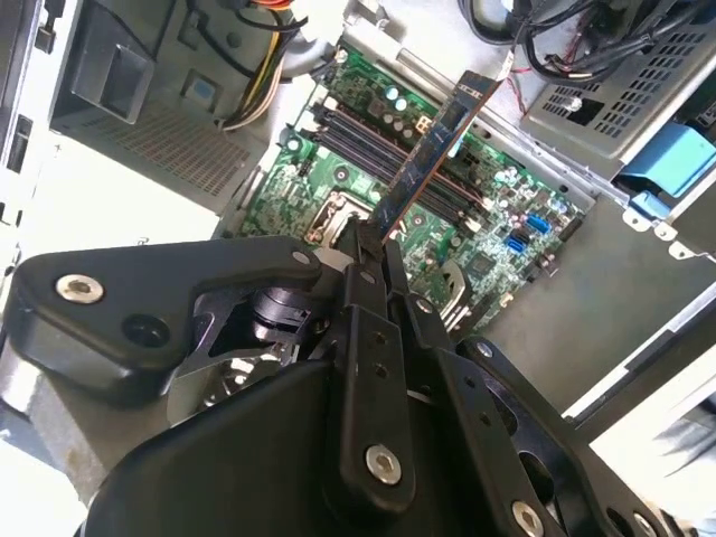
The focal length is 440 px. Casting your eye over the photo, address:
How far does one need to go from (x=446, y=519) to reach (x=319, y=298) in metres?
0.060

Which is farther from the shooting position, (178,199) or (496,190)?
(496,190)

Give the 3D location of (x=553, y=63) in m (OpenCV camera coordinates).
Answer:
(0.124, -0.129, 0.276)

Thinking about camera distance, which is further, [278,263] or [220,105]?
[220,105]

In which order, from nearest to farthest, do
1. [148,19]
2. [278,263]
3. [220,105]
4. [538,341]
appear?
[278,263]
[148,19]
[220,105]
[538,341]

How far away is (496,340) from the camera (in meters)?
0.406

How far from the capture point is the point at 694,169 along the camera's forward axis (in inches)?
8.12

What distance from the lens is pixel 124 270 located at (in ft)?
0.250

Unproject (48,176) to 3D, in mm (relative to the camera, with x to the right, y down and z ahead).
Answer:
(-144, -43, 204)

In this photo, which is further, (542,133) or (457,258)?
(457,258)

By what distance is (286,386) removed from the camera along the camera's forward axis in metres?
0.077

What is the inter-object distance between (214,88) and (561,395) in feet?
1.107

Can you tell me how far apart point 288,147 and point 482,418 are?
29.6cm

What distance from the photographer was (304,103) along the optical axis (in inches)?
12.91

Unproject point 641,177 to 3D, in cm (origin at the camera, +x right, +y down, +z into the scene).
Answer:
(14.2, -4.5, 21.8)

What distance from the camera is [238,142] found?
31.5 cm

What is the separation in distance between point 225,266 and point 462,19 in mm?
304

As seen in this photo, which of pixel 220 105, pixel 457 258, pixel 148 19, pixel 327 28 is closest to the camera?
pixel 327 28

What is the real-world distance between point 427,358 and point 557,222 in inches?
12.55

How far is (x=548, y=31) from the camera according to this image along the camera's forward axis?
0.307 meters

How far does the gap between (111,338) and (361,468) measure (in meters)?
0.040

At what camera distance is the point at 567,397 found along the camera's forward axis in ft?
1.007

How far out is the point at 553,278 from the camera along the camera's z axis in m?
0.375
